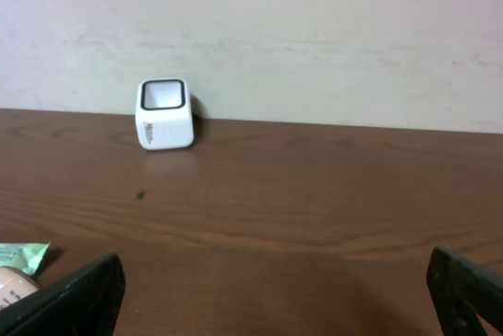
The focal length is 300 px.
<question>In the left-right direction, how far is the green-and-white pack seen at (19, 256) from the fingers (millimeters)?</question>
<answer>left 233 millimeters</answer>
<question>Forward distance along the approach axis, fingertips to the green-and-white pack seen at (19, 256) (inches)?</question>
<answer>5.7 inches</answer>
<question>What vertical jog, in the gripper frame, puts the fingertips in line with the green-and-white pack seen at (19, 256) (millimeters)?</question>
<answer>down 119 millimeters</answer>
